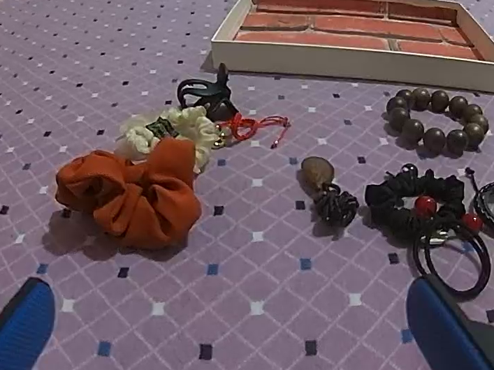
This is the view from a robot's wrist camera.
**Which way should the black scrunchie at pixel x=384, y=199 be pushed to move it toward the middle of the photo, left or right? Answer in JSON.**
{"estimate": "left"}

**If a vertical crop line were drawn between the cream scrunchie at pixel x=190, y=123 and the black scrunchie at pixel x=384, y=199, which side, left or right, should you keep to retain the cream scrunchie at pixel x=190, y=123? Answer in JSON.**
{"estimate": "left"}

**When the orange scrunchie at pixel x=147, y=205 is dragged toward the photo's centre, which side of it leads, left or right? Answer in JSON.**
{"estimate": "right"}

